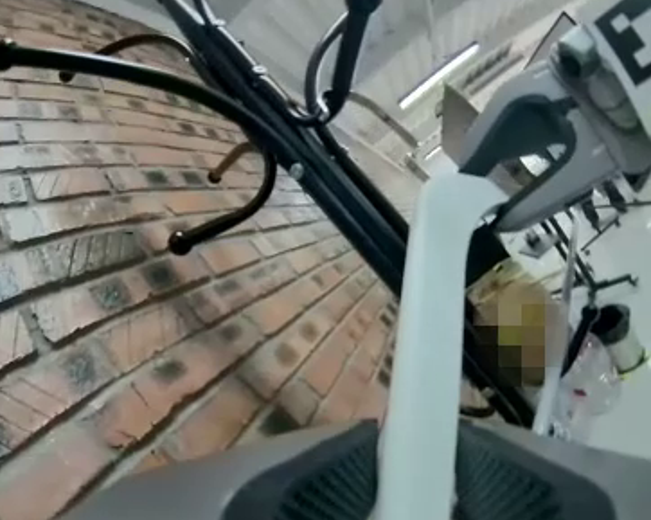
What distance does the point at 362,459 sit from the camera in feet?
0.28

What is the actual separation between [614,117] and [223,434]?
16.83 inches

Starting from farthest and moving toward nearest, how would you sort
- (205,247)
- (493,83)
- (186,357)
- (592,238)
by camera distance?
(493,83)
(592,238)
(205,247)
(186,357)

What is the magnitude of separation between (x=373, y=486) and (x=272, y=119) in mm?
251

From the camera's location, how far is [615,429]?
1.886 ft

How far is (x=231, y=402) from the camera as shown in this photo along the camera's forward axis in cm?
29.6

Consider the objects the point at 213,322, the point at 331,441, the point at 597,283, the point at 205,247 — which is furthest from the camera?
the point at 597,283

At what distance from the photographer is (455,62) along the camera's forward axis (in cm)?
254.9

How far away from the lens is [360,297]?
0.67 m

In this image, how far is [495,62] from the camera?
357.8cm

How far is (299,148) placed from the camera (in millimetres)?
217

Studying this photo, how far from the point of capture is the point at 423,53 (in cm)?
268.3

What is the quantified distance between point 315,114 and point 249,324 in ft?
0.96

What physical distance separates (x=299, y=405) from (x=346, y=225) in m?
0.27

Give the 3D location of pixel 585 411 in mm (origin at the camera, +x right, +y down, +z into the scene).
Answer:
(1083, 654, 699)

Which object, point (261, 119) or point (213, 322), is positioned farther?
point (213, 322)

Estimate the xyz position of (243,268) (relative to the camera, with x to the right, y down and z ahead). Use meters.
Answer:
(-0.136, 0.014, 0.466)

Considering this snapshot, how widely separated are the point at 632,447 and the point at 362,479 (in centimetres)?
137.2

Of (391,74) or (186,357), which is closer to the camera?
(186,357)

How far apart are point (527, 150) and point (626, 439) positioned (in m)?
1.35

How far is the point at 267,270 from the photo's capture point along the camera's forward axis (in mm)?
504

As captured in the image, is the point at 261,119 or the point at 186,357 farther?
the point at 186,357

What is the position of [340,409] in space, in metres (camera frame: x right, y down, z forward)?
(0.014, 0.229, 0.386)
